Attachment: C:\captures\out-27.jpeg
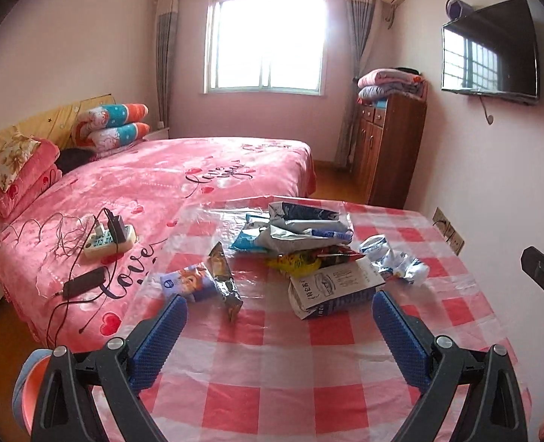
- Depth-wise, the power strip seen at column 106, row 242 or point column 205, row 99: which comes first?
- The power strip seen at column 106, row 242.
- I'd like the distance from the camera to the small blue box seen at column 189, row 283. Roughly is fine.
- About 30 cm.
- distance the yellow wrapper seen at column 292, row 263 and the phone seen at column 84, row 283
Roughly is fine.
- About 52 cm.
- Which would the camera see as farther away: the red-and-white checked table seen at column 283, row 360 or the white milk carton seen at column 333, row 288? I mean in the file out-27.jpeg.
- The white milk carton.
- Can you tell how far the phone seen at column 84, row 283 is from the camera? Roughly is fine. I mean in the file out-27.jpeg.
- About 42 cm.
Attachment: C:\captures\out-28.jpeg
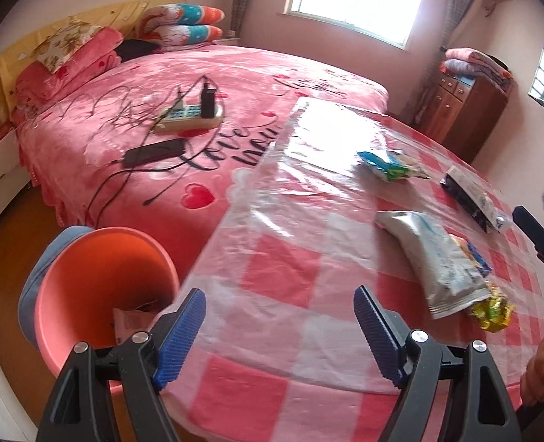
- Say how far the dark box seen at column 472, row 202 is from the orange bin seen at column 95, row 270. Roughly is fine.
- About 62 cm.
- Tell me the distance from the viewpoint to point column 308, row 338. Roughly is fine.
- About 15 cm.
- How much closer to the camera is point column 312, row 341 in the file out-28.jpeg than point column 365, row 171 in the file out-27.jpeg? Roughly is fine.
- 169 cm.
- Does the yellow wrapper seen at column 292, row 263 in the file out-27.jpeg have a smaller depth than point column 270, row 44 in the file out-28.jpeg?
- Yep.
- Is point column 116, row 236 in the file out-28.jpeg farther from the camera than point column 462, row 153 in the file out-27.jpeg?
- Nope.
